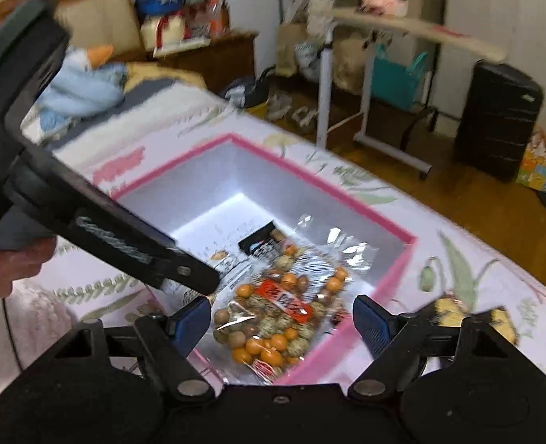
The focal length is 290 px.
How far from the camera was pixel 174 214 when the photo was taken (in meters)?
0.417

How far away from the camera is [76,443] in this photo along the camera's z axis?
0.106ft

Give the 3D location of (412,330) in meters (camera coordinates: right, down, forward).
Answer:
(0.043, 0.033, 0.081)

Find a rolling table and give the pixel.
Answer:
(365,76)

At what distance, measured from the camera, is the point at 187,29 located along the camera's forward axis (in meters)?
1.103

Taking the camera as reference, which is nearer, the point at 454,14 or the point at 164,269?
the point at 164,269

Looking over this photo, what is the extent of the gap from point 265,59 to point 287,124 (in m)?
0.579

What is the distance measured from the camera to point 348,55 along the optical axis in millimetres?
1281

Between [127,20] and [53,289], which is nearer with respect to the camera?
[53,289]

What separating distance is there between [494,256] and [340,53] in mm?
1303

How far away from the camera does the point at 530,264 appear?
834mm

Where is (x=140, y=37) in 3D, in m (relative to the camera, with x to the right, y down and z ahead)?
(-0.583, -0.807, 1.031)

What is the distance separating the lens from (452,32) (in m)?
0.704

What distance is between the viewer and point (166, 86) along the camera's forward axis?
2.895ft

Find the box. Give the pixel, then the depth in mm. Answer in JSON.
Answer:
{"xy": [325, 189], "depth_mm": 325}

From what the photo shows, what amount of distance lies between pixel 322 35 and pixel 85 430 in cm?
145.3

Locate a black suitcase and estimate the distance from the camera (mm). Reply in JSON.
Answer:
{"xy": [497, 116], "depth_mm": 1011}

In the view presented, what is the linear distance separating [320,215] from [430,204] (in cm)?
92.6

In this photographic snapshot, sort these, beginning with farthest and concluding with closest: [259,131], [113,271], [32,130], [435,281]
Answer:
[32,130], [259,131], [113,271], [435,281]

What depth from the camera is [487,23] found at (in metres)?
0.903
